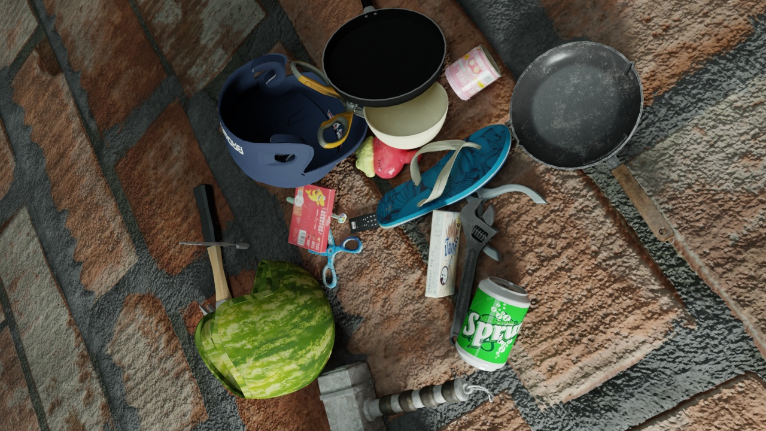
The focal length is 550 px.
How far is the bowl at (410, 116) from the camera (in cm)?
99.5
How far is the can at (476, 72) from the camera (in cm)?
95.2
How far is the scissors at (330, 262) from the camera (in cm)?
111.9
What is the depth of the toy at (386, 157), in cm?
104.3
